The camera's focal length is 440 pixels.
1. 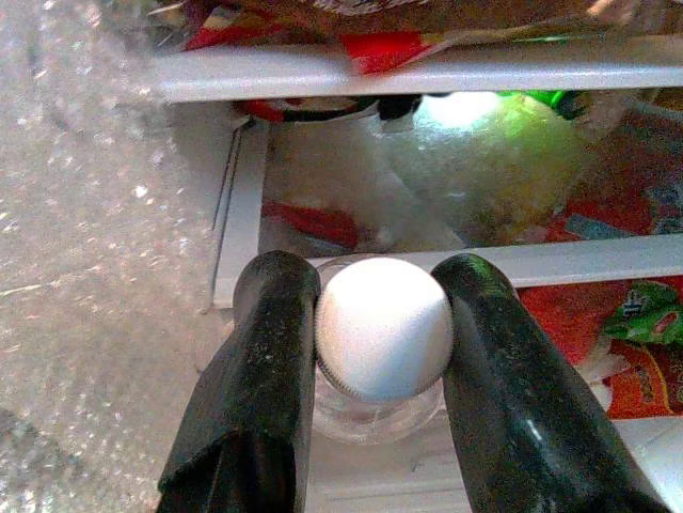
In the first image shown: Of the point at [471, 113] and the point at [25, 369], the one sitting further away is the point at [471, 113].
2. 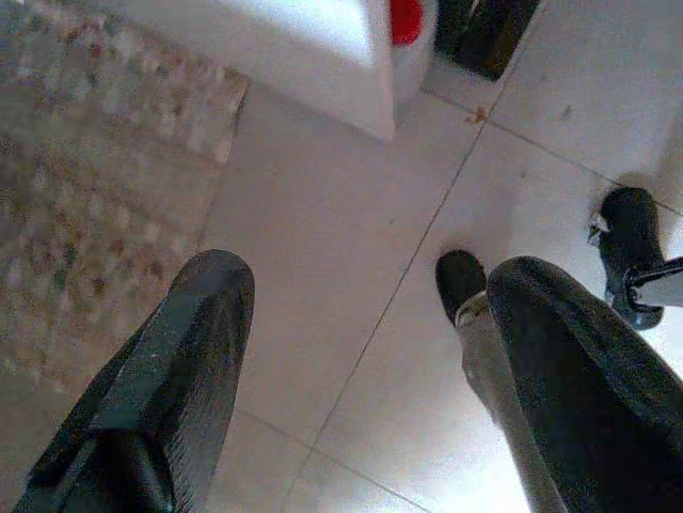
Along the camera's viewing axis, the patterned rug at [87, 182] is 673 millimeters out.
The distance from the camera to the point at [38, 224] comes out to 696 millimeters.
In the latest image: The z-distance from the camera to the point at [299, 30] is 229 millimeters.
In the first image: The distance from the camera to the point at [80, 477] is 169 millimeters.
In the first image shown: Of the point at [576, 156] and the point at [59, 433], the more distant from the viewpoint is the point at [576, 156].
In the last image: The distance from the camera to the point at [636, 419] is 59 millimeters.
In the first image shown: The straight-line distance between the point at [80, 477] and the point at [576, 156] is 479 millimeters.
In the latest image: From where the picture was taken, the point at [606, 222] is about 569 millimeters away.
